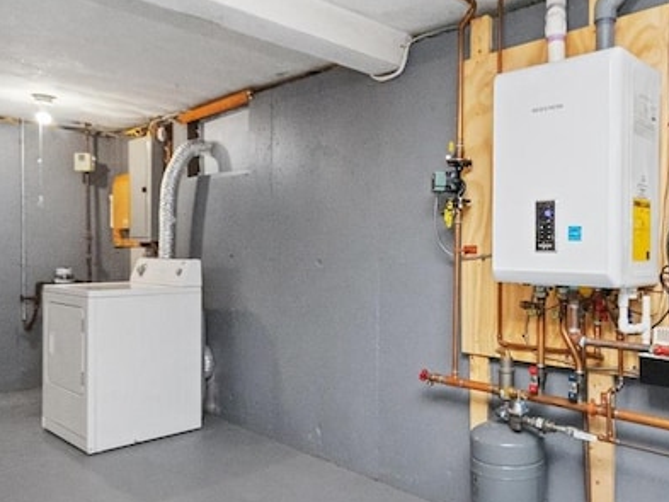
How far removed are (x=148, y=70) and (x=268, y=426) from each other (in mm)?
2281

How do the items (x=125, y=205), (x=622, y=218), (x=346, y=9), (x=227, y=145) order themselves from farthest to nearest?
(x=125, y=205) → (x=227, y=145) → (x=346, y=9) → (x=622, y=218)

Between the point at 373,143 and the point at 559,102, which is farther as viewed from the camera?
the point at 373,143

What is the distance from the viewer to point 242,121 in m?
4.09

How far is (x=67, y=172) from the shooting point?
538 centimetres

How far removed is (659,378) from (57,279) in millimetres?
4717

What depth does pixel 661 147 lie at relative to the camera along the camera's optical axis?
1.85m

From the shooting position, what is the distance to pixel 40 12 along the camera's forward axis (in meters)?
2.76

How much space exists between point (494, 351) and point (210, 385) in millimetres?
2582

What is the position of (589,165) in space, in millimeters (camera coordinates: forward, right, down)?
(1709, 794, -266)

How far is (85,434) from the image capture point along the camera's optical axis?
3.59m

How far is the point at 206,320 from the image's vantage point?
14.4ft

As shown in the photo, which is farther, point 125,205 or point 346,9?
point 125,205

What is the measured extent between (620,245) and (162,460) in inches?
111

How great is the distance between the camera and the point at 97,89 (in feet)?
13.2

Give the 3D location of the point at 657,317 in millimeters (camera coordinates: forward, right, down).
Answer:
(1874, 1121, 232)

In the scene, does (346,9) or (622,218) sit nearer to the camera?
(622,218)

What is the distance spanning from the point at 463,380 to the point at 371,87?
156cm

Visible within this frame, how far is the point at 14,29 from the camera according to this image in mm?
2989

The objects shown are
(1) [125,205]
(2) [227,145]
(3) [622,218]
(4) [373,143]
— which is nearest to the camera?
(3) [622,218]

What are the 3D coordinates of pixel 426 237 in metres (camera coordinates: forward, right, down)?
(2.74, 0.44, -0.07)

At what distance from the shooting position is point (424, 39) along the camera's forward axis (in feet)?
9.03

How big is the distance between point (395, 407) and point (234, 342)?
1.57 meters
